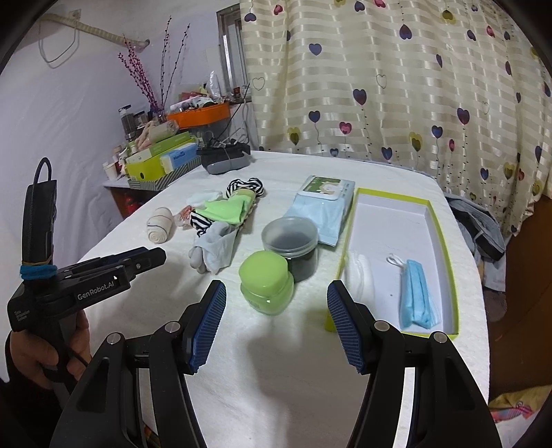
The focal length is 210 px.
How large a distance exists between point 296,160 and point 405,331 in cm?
55.0

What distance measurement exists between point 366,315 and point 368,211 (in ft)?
1.061

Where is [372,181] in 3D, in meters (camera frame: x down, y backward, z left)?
(-0.121, -0.471, -0.240)

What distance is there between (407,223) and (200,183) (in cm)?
52.3

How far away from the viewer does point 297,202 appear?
30.4cm

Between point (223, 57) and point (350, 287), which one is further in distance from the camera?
point (223, 57)

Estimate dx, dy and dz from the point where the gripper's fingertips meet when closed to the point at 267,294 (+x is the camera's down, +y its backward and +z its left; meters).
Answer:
(0.026, -0.076, 0.008)

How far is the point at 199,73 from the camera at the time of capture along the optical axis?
2.642 feet

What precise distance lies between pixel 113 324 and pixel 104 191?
1105mm

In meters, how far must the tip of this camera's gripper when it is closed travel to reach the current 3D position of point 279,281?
0.078

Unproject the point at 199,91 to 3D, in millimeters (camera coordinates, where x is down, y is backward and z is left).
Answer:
(-673, -814, 362)

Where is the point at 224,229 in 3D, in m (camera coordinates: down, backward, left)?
(-0.003, -0.309, 0.074)

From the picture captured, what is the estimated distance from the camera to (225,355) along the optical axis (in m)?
0.196

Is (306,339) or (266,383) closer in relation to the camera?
(266,383)

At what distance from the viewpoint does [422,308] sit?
0.554 feet

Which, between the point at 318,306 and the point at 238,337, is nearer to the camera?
the point at 238,337

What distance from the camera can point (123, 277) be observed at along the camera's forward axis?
0.129 m

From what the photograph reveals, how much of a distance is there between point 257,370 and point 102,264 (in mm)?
202

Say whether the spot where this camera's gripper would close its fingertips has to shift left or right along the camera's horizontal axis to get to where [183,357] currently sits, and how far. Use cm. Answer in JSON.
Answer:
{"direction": "left", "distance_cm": 3.5}

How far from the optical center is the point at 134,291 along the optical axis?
0.274 meters

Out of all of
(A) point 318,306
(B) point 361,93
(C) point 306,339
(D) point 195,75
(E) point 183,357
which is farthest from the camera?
(D) point 195,75

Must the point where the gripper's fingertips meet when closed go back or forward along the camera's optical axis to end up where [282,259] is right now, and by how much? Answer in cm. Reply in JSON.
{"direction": "forward", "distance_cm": 9.5}

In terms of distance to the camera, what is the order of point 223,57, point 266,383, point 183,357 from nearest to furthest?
point 183,357, point 266,383, point 223,57

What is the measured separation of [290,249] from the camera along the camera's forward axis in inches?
9.25

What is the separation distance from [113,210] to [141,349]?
52.98 inches

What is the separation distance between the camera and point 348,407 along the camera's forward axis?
5.41 inches

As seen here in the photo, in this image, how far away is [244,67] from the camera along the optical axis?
0.816 m
